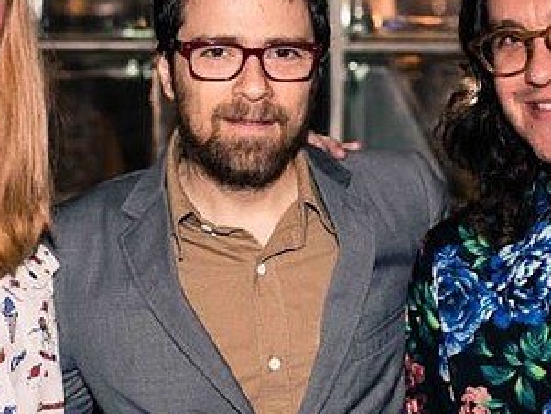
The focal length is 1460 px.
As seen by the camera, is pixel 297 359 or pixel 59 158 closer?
pixel 297 359

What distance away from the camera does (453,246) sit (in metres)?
2.40

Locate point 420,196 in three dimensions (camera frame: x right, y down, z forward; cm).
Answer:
(26, -2, 266)

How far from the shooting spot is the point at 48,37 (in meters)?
3.91

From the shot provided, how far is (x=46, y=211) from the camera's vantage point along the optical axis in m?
2.42

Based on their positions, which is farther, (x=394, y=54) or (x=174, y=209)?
(x=394, y=54)

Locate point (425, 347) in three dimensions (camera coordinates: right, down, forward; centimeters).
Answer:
(25, 23, 241)

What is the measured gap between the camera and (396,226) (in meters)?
2.57

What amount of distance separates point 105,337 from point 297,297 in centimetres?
33

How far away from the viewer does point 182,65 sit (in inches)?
99.9

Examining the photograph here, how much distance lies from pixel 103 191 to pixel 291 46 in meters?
0.44

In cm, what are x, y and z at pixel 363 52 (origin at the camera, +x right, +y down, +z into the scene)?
(22, -39, 372)

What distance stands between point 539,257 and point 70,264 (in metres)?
0.79

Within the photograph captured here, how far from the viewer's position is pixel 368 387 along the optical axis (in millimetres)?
2456

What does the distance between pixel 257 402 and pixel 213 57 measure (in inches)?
23.3

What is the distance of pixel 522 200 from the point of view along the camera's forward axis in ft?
7.95

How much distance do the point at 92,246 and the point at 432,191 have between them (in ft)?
2.09

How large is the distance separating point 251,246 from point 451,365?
0.41 m

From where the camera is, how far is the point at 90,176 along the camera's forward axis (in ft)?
12.7

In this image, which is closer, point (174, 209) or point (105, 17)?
point (174, 209)

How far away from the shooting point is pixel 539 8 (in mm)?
2231
